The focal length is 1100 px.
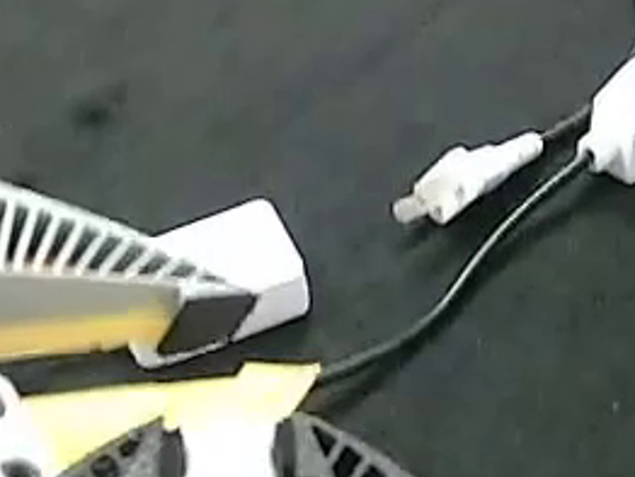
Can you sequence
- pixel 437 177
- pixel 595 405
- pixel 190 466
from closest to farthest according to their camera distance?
1. pixel 190 466
2. pixel 595 405
3. pixel 437 177

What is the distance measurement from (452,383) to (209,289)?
11.8cm

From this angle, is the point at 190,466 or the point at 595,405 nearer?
the point at 190,466

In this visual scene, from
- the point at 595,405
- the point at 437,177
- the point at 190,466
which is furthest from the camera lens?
the point at 437,177

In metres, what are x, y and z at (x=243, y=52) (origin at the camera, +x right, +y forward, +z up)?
(-0.025, 0.382, 0.064)

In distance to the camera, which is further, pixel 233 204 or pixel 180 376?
pixel 233 204

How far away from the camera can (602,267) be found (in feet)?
1.004

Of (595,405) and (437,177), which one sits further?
(437,177)

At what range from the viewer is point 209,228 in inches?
11.81

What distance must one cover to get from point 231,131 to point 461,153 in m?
0.081

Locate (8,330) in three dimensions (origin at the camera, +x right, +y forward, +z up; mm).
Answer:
(-48, 170, -14)

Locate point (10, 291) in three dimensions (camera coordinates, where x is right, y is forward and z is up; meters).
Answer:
(-0.046, 0.165, -0.008)

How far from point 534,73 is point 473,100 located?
2.3cm

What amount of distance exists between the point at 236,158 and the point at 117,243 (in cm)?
17.1

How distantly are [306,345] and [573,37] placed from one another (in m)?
0.150

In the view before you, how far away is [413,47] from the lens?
375mm

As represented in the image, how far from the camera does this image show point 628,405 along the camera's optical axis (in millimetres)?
276

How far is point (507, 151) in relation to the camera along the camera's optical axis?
12.51 inches

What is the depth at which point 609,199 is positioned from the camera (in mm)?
322

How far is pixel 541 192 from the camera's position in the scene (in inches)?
12.64

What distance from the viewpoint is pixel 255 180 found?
340mm

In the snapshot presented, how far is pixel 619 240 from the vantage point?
31.2 cm

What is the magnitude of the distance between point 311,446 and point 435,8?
11.25 inches
